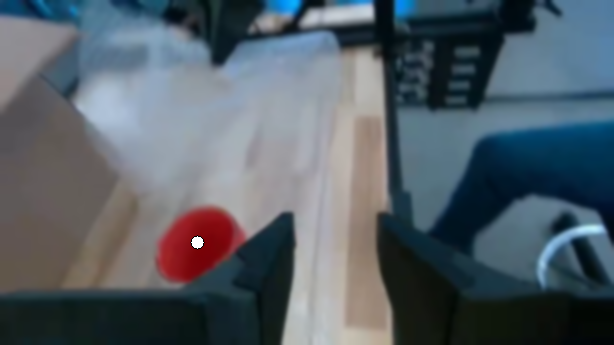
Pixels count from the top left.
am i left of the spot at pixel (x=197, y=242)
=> No
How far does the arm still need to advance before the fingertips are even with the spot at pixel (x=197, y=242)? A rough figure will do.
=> The axial distance from the jaws to the spot at pixel (x=197, y=242) is 217 millimeters.
